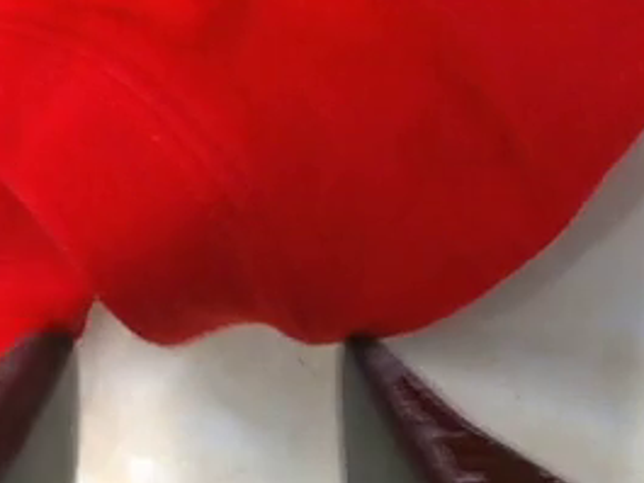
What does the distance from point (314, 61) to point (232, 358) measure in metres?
0.049

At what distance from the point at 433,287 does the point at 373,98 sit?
0.027 metres

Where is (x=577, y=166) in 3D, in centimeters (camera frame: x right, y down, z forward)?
(3.3, -1.0, 14.0)

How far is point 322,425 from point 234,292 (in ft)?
0.087

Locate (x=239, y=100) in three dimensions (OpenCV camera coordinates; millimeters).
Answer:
(-12, -20, 146)

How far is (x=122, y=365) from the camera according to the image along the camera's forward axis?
17.1 centimetres

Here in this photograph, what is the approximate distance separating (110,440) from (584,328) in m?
0.080

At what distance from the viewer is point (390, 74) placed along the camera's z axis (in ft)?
0.466

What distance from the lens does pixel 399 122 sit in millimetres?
143

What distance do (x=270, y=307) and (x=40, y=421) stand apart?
0.041 metres

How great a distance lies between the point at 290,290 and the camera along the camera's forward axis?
14.8 centimetres

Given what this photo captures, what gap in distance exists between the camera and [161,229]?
0.490ft

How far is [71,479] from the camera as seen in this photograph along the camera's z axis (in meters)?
0.145

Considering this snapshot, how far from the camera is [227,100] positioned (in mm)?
147

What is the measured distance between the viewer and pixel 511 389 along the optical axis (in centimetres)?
15.1

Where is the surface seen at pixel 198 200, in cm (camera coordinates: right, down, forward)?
(-1.8, -0.6, 14.7)

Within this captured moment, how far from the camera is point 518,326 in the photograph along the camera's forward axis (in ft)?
0.488
